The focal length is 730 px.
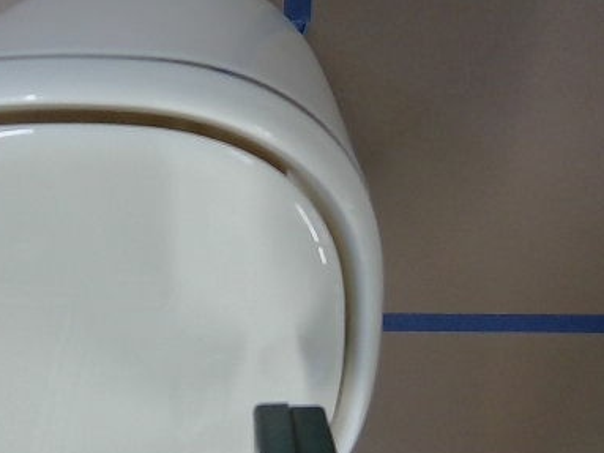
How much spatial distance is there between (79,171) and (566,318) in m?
0.26

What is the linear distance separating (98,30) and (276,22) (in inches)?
2.97

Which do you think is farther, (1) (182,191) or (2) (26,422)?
(2) (26,422)

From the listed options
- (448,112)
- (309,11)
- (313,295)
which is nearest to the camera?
(313,295)

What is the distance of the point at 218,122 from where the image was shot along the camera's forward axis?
0.14m

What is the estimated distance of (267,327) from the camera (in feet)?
0.53

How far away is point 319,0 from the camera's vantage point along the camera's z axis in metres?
0.26

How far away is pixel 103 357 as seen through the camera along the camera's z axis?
6.36 inches

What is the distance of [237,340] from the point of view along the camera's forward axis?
16.1cm

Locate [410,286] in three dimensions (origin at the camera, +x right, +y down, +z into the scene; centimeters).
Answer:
(4.7, 2.6, 32.3)

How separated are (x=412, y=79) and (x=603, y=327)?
150 mm

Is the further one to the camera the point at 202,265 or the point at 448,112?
the point at 448,112

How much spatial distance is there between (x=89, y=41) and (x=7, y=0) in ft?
0.41

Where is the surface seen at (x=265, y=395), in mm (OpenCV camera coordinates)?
(-8, 39, 170)

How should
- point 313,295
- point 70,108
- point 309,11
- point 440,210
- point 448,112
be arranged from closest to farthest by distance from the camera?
point 70,108 < point 313,295 < point 309,11 < point 448,112 < point 440,210

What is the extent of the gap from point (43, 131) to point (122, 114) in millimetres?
15

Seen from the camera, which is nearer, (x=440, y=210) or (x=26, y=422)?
(x=26, y=422)

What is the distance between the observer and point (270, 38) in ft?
0.65

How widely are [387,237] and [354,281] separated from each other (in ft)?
0.51

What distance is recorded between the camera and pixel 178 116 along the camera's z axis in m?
0.14

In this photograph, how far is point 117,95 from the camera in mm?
133

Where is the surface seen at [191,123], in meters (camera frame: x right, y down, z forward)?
(-0.021, -0.020, 0.137)

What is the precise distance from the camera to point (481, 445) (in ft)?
1.23
